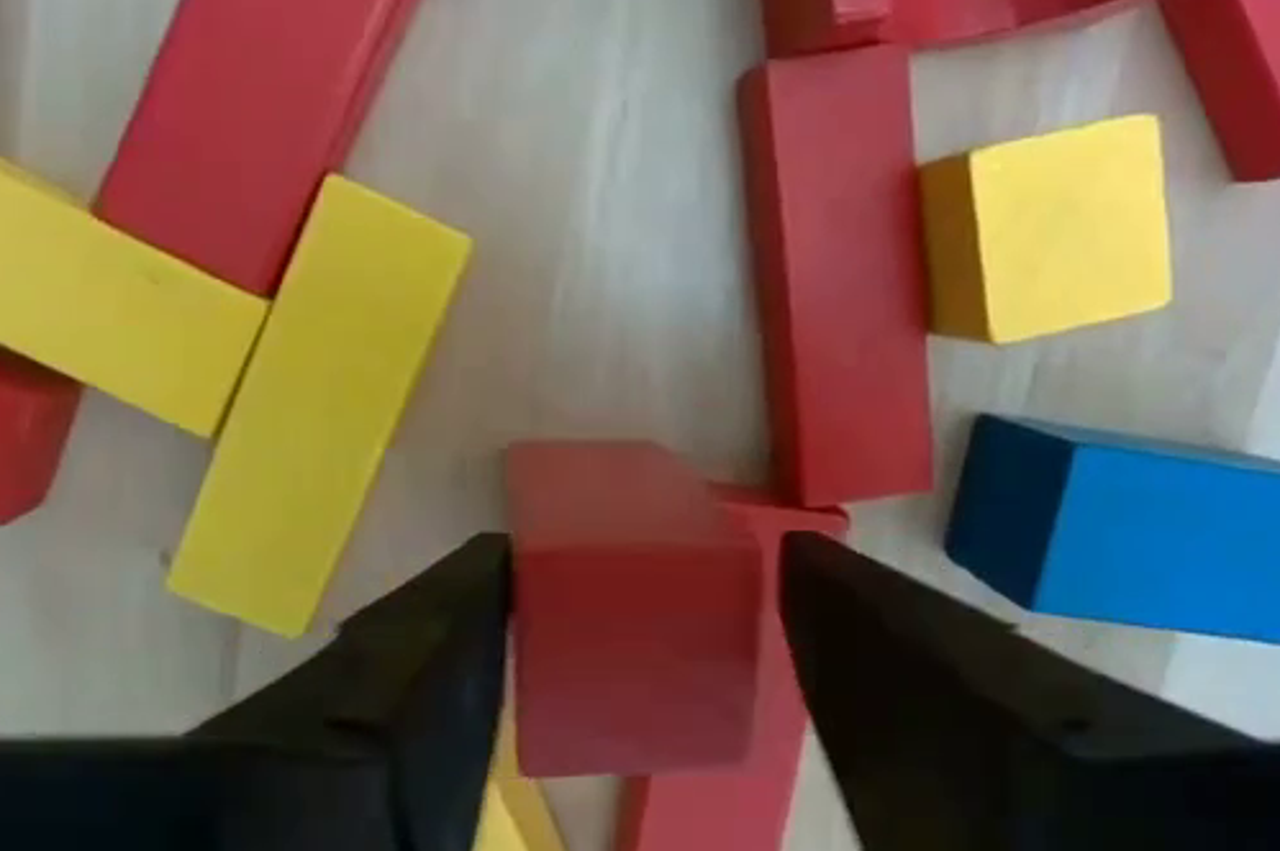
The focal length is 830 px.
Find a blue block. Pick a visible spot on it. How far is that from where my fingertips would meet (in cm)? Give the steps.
Where the fingertips would meet: at (652, 564), depth ~ 10.9 cm
Blue block: at (1137, 531), depth ~ 13.6 cm
Ahead = object depth - fingertip depth = 13.6 - 10.9 = 2.7 cm
Right of the fingertips ~ 8.3 cm
Down from the fingertips ~ 0.0 cm
Straight-line distance = sqrt(ahead**2 + right**2 + down**2) = sqrt(2.7**2 + 8.3**2 + 0.0**2) = 8.7 cm
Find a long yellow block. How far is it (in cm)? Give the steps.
Pixel: (378, 265)
Edge pixels: (230, 613), (402, 205)
Size in pixels = sqrt((402 - 230)**2 + (613 - 205)**2) = 443 px
Actual size ~ 7.5 cm
Depth = focal length * actual size / size in pixels = 830 * 7.5 / 443 = 14.1 cm
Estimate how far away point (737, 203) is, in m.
0.149
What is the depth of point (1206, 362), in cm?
16.1
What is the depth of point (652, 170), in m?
0.147
